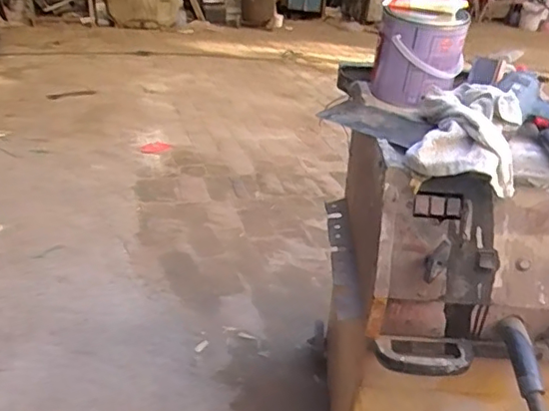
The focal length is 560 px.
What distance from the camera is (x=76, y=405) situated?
1299 millimetres

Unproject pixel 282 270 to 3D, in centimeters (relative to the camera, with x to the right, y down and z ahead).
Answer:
(2.9, 22.5, 193.5)

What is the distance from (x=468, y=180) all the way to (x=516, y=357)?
268 mm

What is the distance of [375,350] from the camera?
899 millimetres

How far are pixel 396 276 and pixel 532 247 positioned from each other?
203 millimetres

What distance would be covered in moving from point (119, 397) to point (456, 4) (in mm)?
1127

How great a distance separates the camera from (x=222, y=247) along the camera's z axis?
2054mm

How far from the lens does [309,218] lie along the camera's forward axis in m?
2.249

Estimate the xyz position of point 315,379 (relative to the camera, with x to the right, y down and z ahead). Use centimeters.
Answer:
(10.7, 45.1, 145.6)

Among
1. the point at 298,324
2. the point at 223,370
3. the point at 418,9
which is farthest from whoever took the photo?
the point at 298,324

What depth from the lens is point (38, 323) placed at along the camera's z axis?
60.91 inches

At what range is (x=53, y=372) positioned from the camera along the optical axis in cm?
137.0

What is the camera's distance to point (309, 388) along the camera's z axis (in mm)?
1437

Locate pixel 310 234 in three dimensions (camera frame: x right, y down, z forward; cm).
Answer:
(13.8, 11.2, 213.4)

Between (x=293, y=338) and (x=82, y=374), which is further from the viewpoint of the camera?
(x=293, y=338)

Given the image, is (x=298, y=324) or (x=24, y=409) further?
(x=298, y=324)

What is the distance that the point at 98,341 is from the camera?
1.517m

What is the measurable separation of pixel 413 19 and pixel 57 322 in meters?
1.208

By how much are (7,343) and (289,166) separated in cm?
154.9

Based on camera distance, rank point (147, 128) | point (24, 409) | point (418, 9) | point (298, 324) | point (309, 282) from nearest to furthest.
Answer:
point (418, 9) → point (24, 409) → point (298, 324) → point (309, 282) → point (147, 128)

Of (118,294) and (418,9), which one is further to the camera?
(118,294)

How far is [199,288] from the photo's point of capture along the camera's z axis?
1830 millimetres

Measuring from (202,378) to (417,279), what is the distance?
0.815 metres
